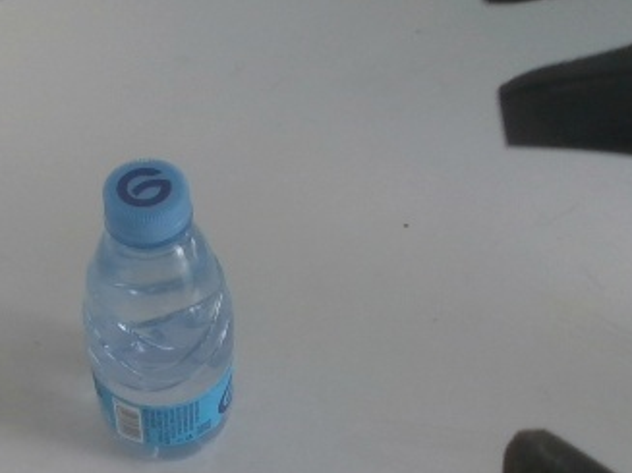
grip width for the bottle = 62 mm
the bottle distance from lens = 338 mm
